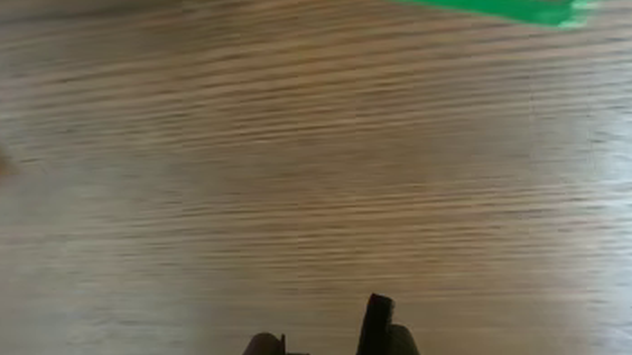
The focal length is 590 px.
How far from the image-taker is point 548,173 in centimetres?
14.3

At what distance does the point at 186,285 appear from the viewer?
0.186 m

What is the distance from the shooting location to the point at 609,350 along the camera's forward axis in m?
0.181

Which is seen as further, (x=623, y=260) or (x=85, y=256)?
(x=85, y=256)

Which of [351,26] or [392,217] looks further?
[392,217]

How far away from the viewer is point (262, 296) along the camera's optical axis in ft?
0.605

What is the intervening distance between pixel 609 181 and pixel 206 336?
134mm

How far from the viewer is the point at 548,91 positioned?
129 mm

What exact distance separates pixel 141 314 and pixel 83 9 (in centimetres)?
10.9

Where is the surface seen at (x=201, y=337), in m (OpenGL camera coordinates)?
(-0.040, -0.055, -0.202)

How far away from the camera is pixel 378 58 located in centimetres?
12.9

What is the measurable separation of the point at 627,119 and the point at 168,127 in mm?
107

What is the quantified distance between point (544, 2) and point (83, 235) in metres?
0.145

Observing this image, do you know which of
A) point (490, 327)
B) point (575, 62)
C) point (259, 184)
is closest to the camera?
point (575, 62)

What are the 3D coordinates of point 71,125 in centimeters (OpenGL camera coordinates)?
(-6.4, 1.4, -15.0)

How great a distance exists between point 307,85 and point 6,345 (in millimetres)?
169

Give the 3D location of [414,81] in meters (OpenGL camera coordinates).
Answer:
(0.022, 0.022, -0.132)

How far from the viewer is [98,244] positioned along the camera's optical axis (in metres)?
0.178

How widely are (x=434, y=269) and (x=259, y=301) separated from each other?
0.184 feet

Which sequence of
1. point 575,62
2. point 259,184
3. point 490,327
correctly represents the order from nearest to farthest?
point 575,62 → point 259,184 → point 490,327

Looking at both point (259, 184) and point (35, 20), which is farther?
point (259, 184)

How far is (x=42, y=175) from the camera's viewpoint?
162mm

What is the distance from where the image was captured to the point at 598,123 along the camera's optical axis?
0.133m
